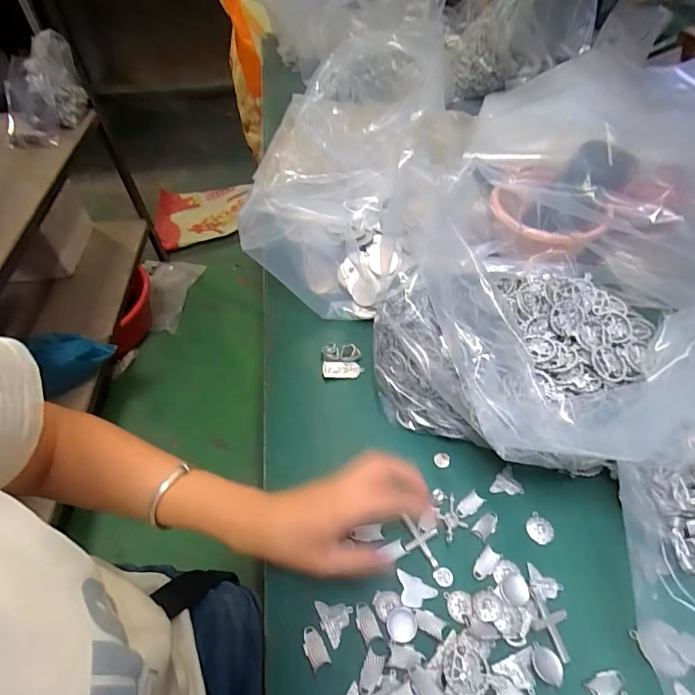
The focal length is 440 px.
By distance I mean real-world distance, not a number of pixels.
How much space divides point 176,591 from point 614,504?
0.43m

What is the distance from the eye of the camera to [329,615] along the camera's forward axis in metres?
0.35

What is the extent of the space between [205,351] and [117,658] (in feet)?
4.11

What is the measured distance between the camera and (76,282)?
1.43 meters

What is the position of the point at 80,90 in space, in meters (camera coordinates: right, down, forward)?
(-0.712, -0.683, 1.208)

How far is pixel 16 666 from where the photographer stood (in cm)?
16.4

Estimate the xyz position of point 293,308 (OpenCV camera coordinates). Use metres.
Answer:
(-0.066, -0.047, 0.544)

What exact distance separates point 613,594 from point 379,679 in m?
0.20

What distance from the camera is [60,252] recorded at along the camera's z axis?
1380 mm

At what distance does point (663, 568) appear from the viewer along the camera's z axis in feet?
1.19

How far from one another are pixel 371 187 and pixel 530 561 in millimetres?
474

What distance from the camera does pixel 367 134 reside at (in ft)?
1.91

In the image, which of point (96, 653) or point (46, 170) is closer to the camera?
point (96, 653)

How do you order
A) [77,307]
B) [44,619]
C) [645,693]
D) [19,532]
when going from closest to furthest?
[44,619], [19,532], [645,693], [77,307]

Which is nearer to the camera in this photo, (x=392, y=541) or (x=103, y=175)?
(x=392, y=541)

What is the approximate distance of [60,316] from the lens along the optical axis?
4.476 feet

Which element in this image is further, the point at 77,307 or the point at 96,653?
the point at 77,307

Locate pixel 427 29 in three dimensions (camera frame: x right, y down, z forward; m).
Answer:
(0.168, -0.667, 0.968)

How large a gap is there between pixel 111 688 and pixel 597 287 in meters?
0.50

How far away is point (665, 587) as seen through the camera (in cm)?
35.4

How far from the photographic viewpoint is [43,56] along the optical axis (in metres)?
1.21

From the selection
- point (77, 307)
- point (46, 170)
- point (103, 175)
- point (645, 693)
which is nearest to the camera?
point (645, 693)

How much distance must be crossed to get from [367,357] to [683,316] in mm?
303
